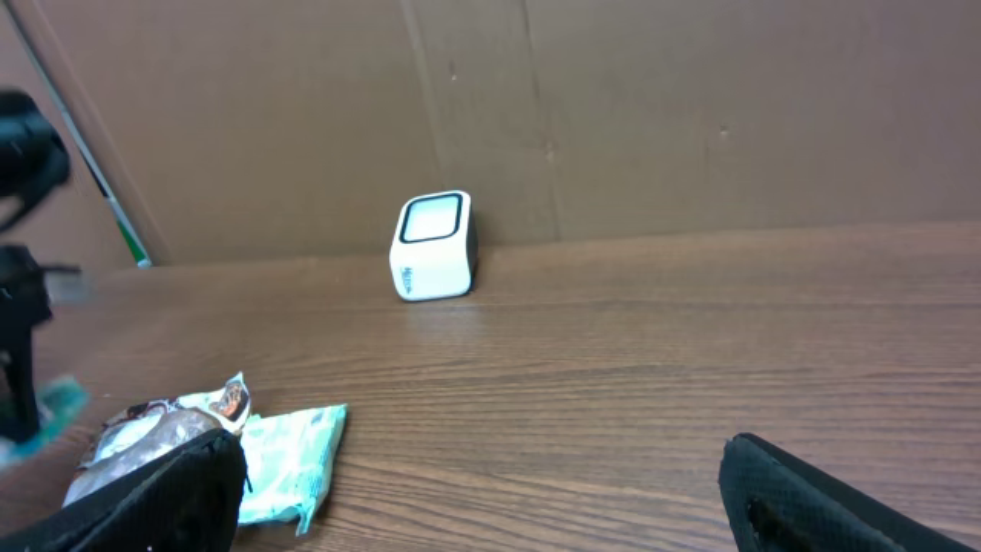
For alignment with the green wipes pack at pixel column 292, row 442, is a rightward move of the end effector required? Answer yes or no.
no

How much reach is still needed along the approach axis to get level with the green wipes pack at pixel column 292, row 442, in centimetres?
approx. 18.5 centimetres

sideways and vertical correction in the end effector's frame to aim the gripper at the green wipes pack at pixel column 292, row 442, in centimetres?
left by 13.3 centimetres, down by 17.2 centimetres

